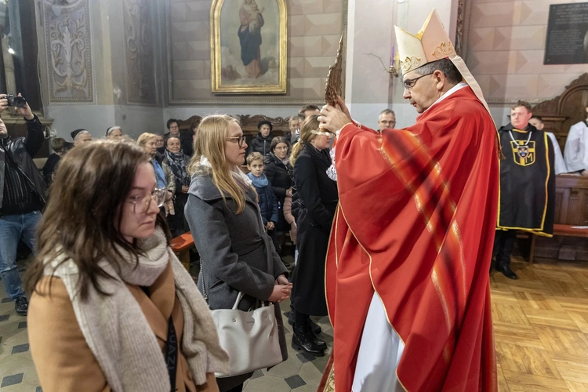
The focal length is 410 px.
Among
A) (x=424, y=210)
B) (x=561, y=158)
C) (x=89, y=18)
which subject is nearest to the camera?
(x=424, y=210)

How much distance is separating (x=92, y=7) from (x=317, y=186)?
5.47 metres

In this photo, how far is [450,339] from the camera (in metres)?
1.60

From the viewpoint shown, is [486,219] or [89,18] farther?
[89,18]

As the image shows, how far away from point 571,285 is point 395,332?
12.0 feet

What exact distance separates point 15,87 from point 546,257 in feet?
25.0

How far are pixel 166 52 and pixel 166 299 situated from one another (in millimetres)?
7584

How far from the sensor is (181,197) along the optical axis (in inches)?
199

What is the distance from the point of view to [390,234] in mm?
1658

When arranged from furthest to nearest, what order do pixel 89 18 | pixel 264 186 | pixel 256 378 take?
pixel 89 18, pixel 264 186, pixel 256 378

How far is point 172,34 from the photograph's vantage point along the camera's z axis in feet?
25.1

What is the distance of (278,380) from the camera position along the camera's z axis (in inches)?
102

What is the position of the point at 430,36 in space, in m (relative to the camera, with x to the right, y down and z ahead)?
(0.63, -0.74, 1.88)

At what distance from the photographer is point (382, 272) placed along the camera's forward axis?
1.66 metres

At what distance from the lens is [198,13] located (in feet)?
24.4

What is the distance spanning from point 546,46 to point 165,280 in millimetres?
6555

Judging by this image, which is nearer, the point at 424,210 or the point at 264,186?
the point at 424,210

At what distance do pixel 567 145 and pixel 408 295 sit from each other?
4.96 meters

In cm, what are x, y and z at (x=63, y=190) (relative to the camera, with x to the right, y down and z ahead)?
(-53, -1, 94)

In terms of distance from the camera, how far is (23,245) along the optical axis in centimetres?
497

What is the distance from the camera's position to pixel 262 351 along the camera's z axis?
5.73 ft

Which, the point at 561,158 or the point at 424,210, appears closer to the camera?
the point at 424,210

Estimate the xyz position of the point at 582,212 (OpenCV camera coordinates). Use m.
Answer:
(3.56, 0.21, 5.02)
